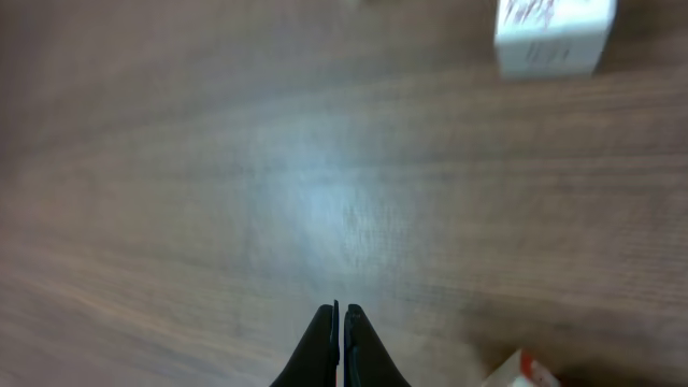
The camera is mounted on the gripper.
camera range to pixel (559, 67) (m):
0.123
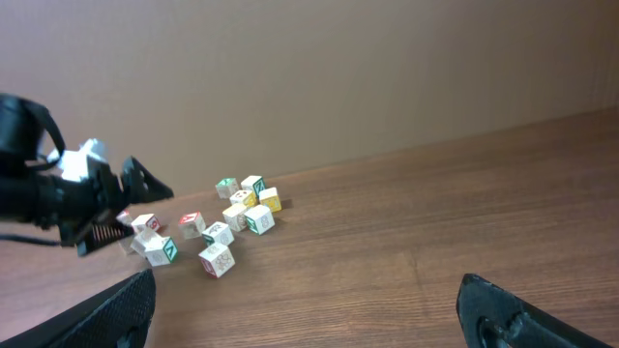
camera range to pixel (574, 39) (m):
0.519
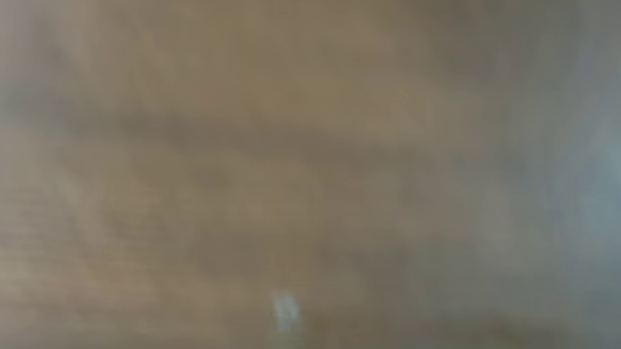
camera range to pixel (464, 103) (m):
0.196
